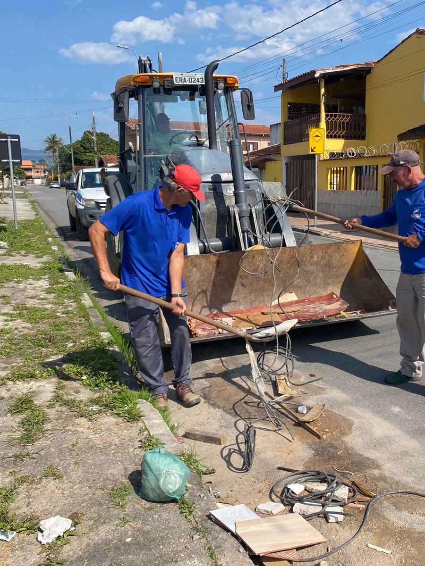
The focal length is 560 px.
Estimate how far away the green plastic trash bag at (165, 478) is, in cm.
313.9
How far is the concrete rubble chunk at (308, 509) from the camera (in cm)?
325.8
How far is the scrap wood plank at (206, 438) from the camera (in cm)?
408.2
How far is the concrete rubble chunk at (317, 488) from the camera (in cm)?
344.7
